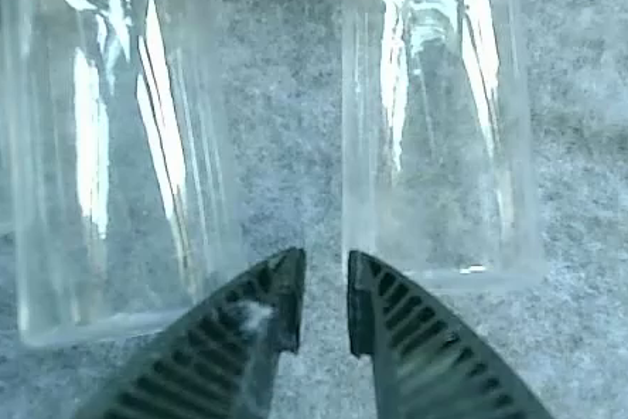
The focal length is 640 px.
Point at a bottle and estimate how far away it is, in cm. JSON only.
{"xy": [439, 187], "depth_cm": 15.9}
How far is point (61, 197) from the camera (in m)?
0.143
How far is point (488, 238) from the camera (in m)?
0.158
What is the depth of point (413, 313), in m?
0.106
